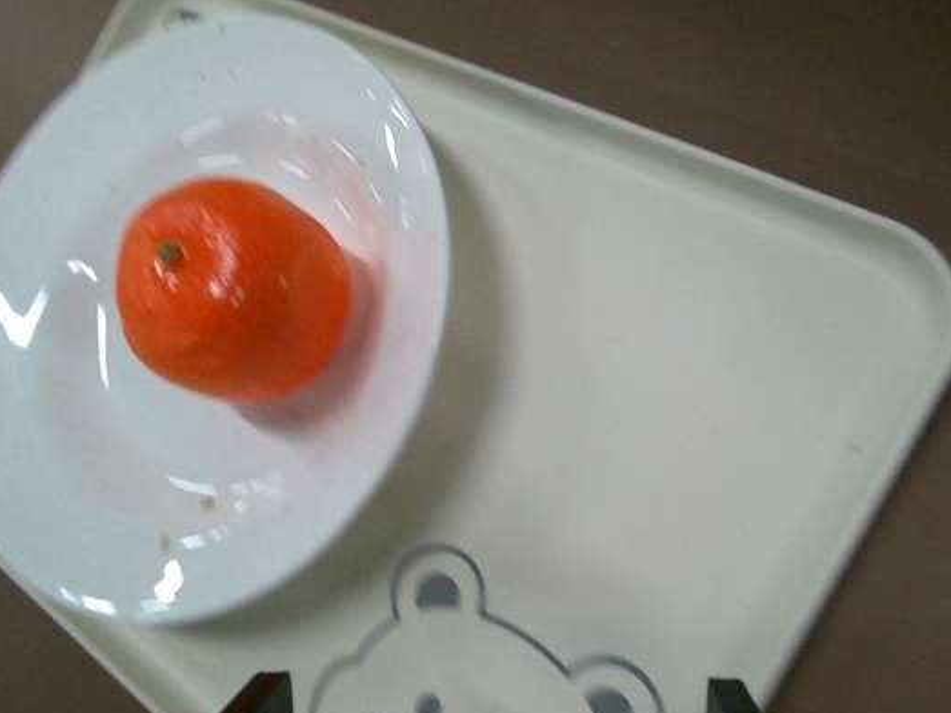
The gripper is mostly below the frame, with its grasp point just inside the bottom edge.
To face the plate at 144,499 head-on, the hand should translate 15.4 cm to the left and 2.0 cm up.
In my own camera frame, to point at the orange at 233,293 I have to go up.
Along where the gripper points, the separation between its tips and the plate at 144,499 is 12.5 cm.
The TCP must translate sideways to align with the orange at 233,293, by 8.8 cm to the left.
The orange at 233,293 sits 21.9 cm from the camera.
